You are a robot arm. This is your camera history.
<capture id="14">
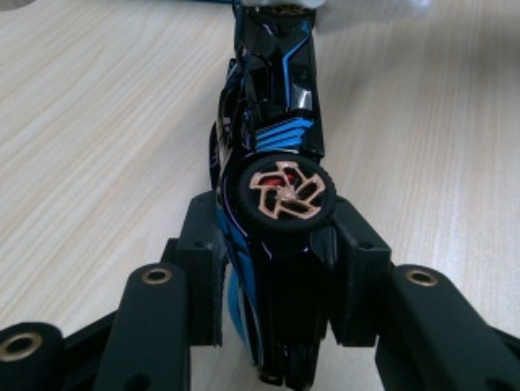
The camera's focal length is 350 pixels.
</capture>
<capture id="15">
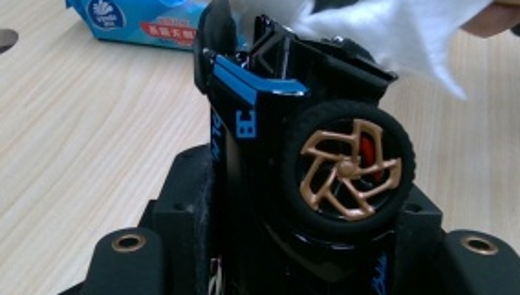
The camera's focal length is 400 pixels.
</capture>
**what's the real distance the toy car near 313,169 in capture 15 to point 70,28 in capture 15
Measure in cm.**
36.2 cm

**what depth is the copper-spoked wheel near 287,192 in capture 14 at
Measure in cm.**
6.9 cm

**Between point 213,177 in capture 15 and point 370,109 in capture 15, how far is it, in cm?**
3.7 cm

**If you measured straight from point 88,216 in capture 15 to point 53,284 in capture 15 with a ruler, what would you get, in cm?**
4.1 cm

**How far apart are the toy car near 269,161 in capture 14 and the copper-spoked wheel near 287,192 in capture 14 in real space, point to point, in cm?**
0.9 cm

